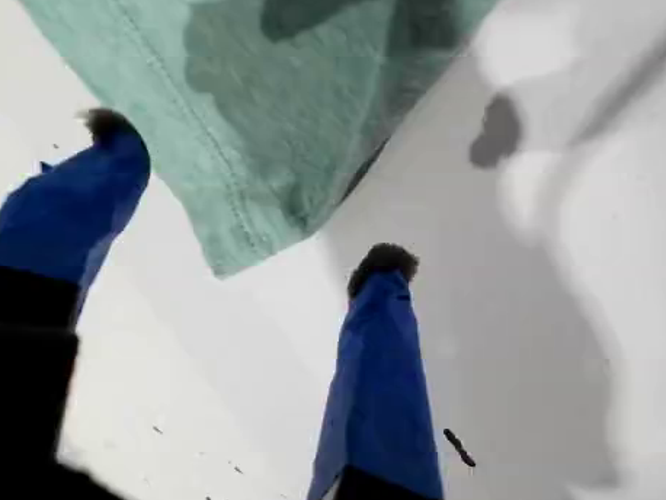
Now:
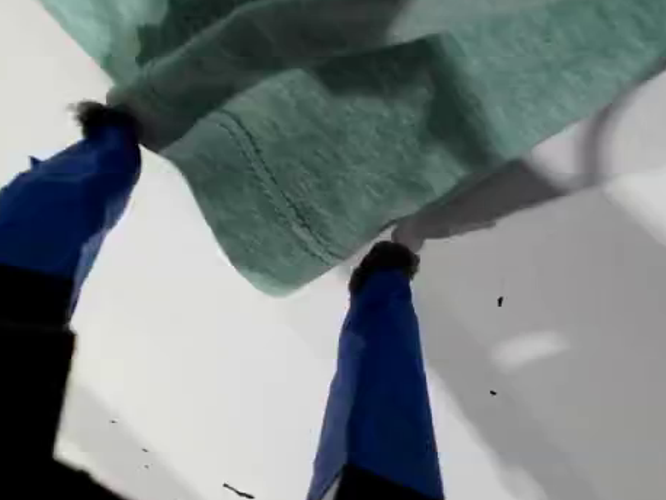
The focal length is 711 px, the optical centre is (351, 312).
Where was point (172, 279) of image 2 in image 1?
[0, 161]
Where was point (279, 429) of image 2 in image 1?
[94, 311]
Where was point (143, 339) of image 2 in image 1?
out of view
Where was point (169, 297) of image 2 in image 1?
out of view
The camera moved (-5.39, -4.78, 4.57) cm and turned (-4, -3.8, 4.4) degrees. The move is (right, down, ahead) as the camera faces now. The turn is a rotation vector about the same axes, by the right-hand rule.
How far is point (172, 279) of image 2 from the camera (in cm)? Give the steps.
Same point in image 1: (0, 161)
Lens distortion: small
With the camera's turn undone = (0, 161) rotated by (4, 3.8, -4.4) degrees = (40, 139)
Shift in y = 139 - 279 = -140 px
Pixels from centre = 139 - 312 = -173 px
Depth = (focal length * move down - pixels from centre * move ahead) / shift = (711 * (-4.78) - (-173) * 4.57) / (-140) = (-3398.58 - (-790.61)) / (-140) = -2607.97 / (-140) = 18.6 cm
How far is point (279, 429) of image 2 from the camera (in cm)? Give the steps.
Same point in image 1: (94, 311)
Lens distortion: small
With the camera's turn undone = (94, 311) rotated by (4, 3.8, -4.4) degrees = (145, 279)
Shift in y = 279 - 429 = -150 px
Pixels from centre = 279 - 312 = -33 px
Depth = (focal length * move down - pixels from centre * move ahead) / shift = (711 * (-4.78) - (-33) * 4.57) / (-150) = (-3398.58 - (-150.81)) / (-150) = -3247.77 / (-150) = 21.7 cm
